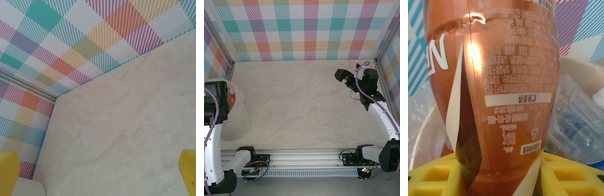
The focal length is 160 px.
So how far is the surface at (589, 167) from the surface at (577, 11) (cm)? Round it.
approx. 27 cm
Depth to the surface at (423, 146), please. [cm] Round it.
approx. 15 cm
Taking depth into account, what's the distance between the surface at (550, 70) and the surface at (423, 146) (cm)? Round it.
approx. 14 cm
How far off is the surface at (485, 143) from whoever took this picture (cm)? Round it.
approx. 6 cm
Could you check which is nearer to the camera, the surface at (417, 144) or the surface at (550, 70)?
the surface at (550, 70)
Estimate depth: the surface at (589, 167). [cm] Round it.
approx. 7 cm
How far away from the viewer does the surface at (577, 11) sit (cm)? Round it.
approx. 26 cm
how far is it the surface at (417, 144) to the surface at (485, 143)
[cm] Round it.
approx. 12 cm
